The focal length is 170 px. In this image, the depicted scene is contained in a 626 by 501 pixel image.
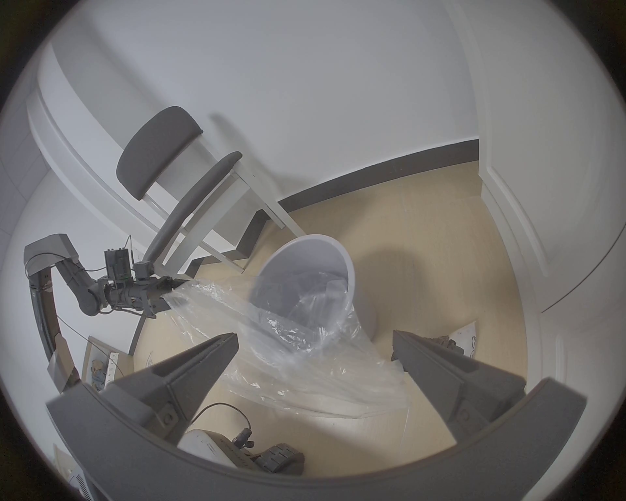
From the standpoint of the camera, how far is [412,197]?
540 millimetres

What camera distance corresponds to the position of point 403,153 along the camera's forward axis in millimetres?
543

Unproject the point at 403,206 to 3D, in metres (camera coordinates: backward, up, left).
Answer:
(-0.543, 0.154, -0.316)

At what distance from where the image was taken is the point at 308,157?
0.66m

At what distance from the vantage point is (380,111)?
17.42 inches

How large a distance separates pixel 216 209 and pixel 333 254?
0.30m

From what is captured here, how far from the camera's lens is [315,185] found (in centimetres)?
76.8

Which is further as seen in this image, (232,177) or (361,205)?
(361,205)

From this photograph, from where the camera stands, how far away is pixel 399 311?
14.74 inches

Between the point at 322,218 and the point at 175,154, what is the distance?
0.68 m

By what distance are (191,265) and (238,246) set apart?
0.78m

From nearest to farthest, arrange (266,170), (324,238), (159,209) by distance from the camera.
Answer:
(324,238) < (159,209) < (266,170)

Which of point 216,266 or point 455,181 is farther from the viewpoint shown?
point 216,266

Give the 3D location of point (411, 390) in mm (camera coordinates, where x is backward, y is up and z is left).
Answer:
(-259, -295, -207)

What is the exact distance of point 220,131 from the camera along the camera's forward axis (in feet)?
1.96

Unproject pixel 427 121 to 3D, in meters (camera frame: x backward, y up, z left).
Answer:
(-0.415, 0.440, -0.389)

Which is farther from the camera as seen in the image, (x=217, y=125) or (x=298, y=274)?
(x=217, y=125)

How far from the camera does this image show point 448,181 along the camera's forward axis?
1.582 feet

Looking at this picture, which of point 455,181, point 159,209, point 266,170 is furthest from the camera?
point 266,170

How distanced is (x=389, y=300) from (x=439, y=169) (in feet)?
1.83

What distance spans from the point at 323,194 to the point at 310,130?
308 mm

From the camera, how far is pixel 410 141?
19.48 inches

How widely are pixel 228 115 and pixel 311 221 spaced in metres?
0.60
